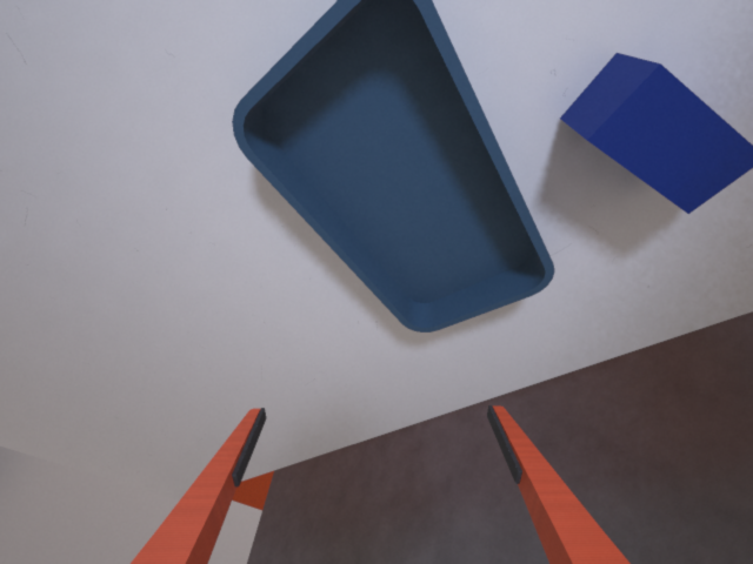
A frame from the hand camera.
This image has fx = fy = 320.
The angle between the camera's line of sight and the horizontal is 49 deg.
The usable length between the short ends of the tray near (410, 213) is 0.19 m.
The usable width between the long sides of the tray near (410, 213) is 0.11 m.
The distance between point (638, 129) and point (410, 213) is 0.13 m.
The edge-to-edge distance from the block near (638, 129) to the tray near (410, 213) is 0.04 m.
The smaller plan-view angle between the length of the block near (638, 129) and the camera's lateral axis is 28 deg.
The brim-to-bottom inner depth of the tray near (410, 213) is 0.03 m.
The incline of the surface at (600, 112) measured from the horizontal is 90 deg.
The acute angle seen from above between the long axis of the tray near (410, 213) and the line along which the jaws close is 55 deg.
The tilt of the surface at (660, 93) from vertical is 90 deg.
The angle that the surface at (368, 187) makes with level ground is 0 deg.
